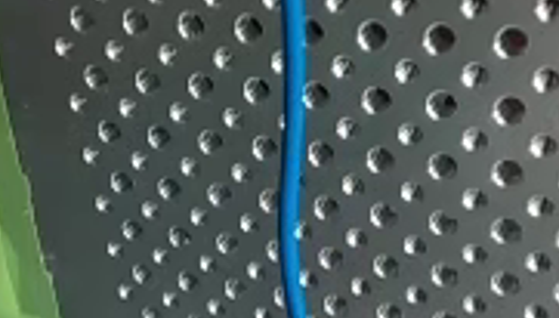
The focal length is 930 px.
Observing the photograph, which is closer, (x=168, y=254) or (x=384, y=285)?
(x=384, y=285)

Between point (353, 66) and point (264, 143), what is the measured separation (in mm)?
44

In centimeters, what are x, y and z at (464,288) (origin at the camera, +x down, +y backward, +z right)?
(4.2, -30.1, 6.1)

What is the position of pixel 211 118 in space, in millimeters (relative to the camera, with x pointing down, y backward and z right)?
(-13, -311, -22)

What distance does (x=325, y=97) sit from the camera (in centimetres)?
29.4

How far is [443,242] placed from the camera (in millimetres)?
296

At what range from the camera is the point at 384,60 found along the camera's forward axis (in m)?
0.276

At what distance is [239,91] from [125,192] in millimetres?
69

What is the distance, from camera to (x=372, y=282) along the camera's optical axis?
12.43 inches

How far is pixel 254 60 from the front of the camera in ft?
0.964

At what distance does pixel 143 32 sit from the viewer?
12.06 inches

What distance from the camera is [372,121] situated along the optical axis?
0.287 meters

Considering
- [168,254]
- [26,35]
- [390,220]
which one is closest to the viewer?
[390,220]

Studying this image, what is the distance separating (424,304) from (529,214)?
0.172 ft

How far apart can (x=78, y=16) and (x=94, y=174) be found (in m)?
0.059

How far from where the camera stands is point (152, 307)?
365 mm

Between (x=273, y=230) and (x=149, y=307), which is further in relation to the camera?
(x=149, y=307)

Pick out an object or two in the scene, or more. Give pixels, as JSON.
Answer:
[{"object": "blue cable", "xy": [298, 168]}]
